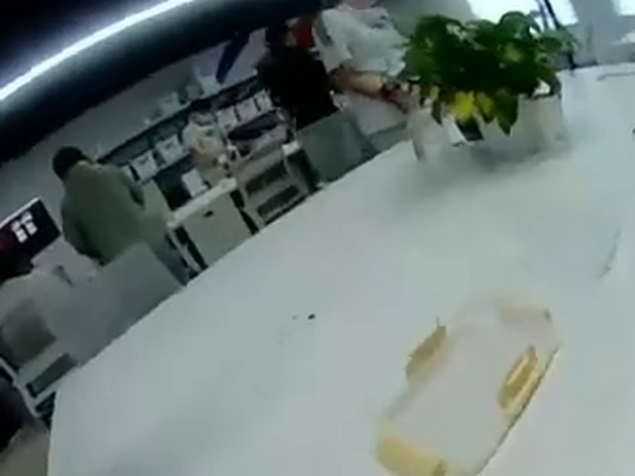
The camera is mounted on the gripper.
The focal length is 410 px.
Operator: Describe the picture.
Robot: A tilted, blurry view of a room shows a large white table with a leafy plant and a clear, yellow-edged object on it, with several people, chairs and shelves in the background.
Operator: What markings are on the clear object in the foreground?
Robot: It has yellowish patches at its ends and along its sides.
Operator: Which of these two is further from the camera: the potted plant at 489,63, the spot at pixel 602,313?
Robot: potted plant at 489,63
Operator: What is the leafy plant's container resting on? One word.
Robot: Table
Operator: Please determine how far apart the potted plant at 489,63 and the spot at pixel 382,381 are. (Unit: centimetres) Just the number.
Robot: 61.6
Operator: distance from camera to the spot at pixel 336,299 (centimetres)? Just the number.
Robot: 57.8
